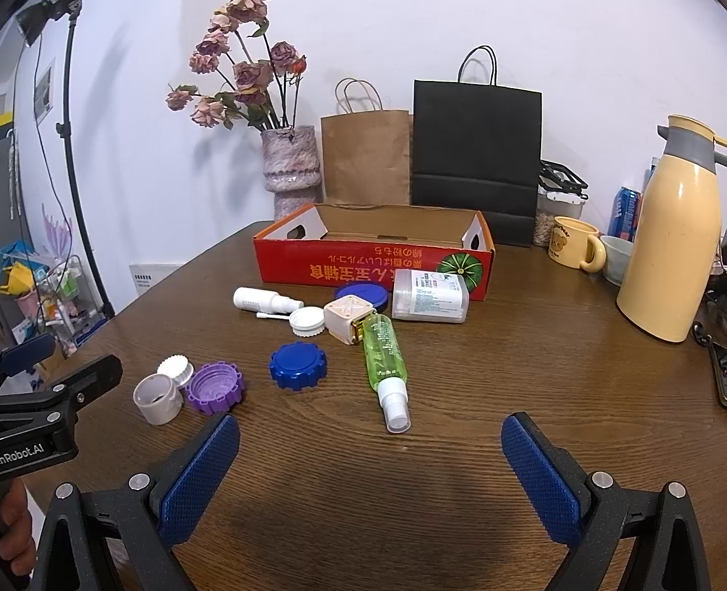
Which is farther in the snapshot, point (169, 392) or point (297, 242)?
point (297, 242)

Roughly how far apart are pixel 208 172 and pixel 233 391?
2.667ft

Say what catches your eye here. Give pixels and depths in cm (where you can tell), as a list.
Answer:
- yellow thermos jug (671,240)
- white screw cap (306,321): 33.4 cm
- clear rectangular jar (430,297)
- open red cardboard box (371,271): 40.4 cm
- white spray bottle (266,300): 36.5 cm
- green spray bottle (385,361): 25.3 cm

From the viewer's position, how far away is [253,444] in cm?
21.3

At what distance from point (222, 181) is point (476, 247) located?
2.415 feet

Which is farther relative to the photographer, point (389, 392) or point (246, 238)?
point (246, 238)

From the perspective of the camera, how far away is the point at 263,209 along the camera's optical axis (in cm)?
82.3

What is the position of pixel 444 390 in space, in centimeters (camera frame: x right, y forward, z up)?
(7.1, 25.7, -8.2)

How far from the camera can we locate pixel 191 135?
0.76 m

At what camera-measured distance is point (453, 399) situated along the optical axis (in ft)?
0.81

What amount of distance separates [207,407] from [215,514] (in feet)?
0.30

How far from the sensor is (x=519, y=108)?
0.46 metres

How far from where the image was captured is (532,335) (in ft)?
1.04

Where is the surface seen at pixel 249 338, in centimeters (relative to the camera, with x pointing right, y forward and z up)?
(-12.9, 33.7, -4.6)

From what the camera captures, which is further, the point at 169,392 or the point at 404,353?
the point at 404,353

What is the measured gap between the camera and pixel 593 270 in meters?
0.45

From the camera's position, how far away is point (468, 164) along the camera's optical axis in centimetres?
54.4

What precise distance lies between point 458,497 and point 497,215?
21.15 inches
